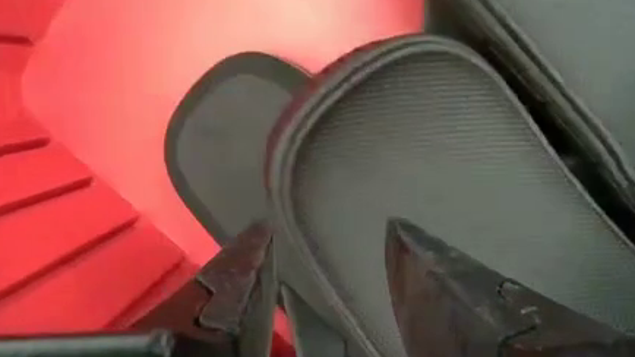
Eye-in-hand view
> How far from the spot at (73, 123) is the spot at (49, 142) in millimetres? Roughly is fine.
roughly 16 mm
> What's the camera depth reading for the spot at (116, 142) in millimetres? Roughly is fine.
roughly 236 mm
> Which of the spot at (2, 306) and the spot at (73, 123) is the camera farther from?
the spot at (73, 123)
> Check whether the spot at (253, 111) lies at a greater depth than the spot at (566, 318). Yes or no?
yes
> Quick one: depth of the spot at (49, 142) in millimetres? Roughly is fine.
roughly 236 mm
